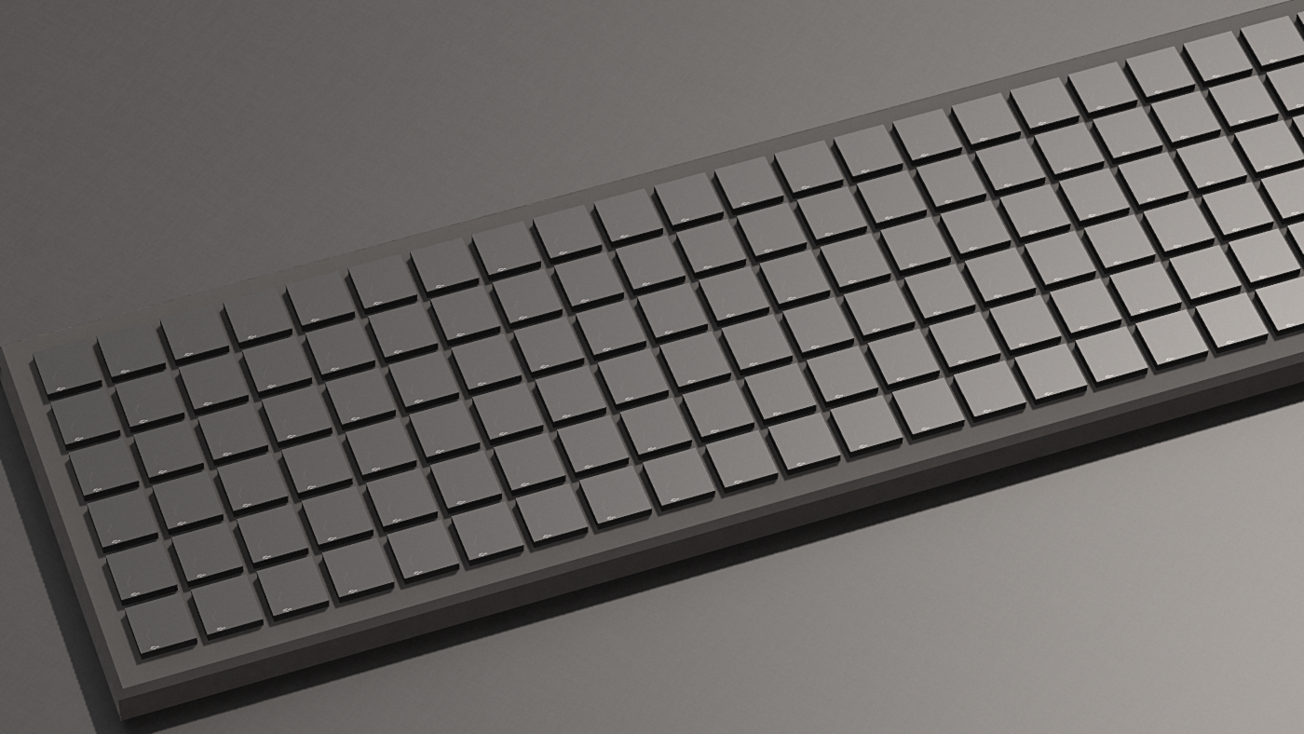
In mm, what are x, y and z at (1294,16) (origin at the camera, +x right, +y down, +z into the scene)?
(197, -107, 1479)

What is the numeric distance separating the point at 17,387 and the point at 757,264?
218 millimetres

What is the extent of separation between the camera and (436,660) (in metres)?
1.345

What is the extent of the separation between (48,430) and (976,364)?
267mm

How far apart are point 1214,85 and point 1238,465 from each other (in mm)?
134

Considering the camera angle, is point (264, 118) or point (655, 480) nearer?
point (655, 480)

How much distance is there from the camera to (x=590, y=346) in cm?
139.2

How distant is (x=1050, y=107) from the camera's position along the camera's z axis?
4.760 ft

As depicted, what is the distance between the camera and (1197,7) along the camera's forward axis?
1.500 meters

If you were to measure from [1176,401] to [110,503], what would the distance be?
307 millimetres

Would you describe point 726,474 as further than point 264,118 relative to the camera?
No

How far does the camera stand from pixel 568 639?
1350mm

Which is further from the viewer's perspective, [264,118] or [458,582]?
[264,118]

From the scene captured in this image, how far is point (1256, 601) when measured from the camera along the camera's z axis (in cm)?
136.1

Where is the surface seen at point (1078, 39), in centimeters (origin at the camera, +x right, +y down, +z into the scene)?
(13.1, -10.1, 149.1)

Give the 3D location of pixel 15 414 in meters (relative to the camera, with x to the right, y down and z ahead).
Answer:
(-0.183, 0.014, 1.386)

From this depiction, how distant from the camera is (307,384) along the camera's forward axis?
138.6cm

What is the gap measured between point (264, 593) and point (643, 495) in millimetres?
110

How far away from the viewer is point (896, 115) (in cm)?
145.2

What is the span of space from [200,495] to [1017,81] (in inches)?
11.28

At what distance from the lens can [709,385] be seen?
1.388 m
